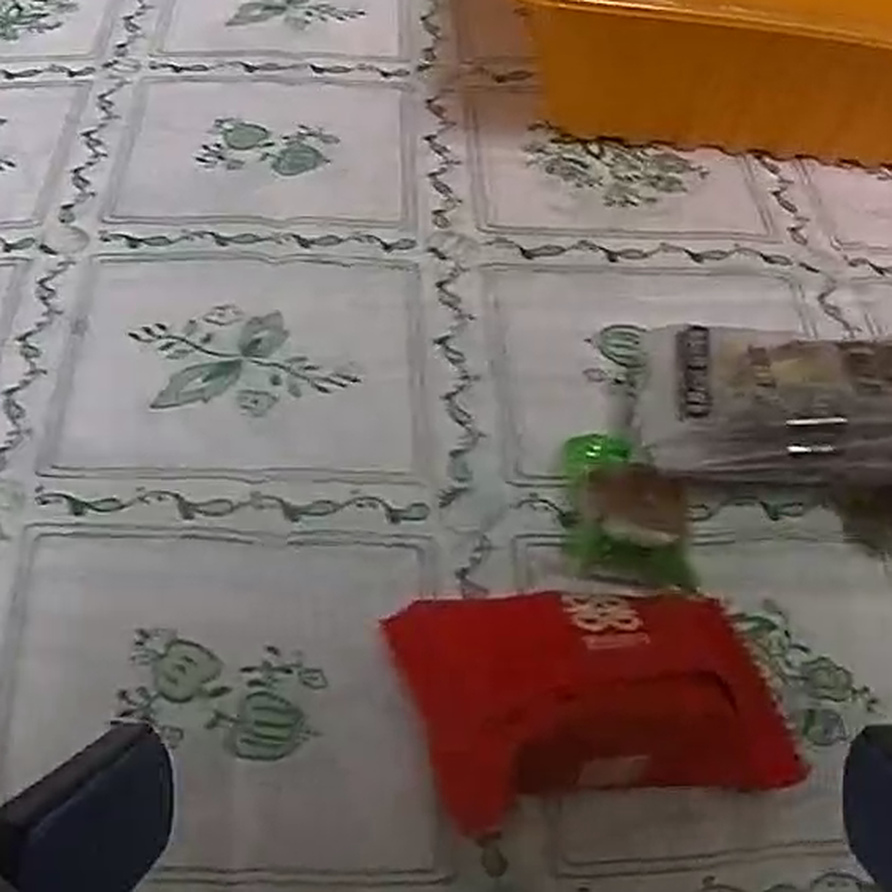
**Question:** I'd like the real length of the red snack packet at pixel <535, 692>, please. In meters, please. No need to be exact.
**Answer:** 0.06

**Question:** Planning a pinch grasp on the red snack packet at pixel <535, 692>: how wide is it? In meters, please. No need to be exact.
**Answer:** 0.03

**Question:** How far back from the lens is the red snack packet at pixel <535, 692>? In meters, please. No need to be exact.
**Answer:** 0.20

